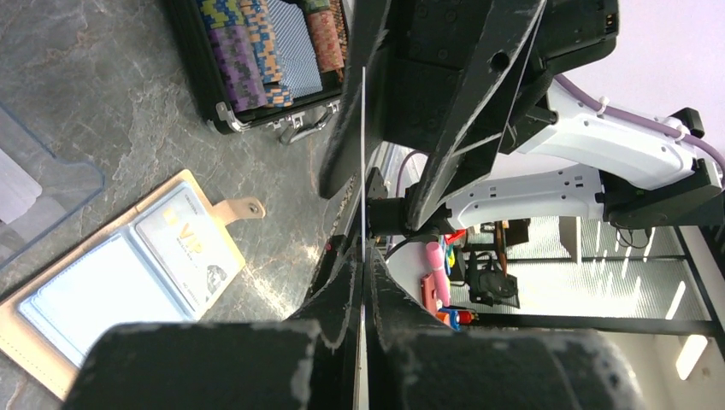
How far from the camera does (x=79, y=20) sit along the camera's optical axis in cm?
23.7

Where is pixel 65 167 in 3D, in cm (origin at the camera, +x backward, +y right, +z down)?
(-22.2, -18.4, -2.4)

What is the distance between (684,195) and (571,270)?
419.7cm

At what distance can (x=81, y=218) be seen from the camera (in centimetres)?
22.9

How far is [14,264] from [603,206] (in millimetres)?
524

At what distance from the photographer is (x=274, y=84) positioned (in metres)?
0.356

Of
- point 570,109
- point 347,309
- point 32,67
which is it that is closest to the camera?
point 347,309

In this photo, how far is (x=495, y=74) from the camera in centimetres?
15.7

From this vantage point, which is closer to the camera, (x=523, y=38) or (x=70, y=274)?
(x=523, y=38)

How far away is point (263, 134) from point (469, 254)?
3.755 metres

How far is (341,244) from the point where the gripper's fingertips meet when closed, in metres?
0.394

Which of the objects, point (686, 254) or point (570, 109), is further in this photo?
point (686, 254)

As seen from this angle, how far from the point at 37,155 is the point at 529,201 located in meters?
0.481

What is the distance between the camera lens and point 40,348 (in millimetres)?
205

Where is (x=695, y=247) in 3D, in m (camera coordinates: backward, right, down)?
(-3.735, 3.329, 0.412)

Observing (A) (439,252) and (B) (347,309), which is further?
(A) (439,252)

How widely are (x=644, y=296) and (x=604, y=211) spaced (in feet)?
14.167

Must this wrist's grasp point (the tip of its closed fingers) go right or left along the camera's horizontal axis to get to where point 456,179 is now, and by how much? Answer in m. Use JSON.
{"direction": "right", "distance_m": 0.048}

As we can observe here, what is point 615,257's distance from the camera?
3.881 meters

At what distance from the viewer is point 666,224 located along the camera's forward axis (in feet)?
1.393

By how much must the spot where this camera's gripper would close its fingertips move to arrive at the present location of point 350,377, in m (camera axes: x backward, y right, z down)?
(0.097, -0.001, 0.006)

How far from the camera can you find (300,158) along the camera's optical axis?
46.1cm

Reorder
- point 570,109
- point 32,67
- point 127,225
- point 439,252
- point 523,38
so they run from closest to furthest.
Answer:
point 523,38
point 32,67
point 127,225
point 570,109
point 439,252

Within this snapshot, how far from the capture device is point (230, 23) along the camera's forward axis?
29.9 centimetres

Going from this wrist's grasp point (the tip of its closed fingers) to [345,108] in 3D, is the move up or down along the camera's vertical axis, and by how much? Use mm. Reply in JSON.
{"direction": "up", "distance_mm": 63}

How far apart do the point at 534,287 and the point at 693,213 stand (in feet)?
13.658

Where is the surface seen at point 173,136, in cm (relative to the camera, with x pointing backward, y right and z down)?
(-29.4, -15.6, -5.6)
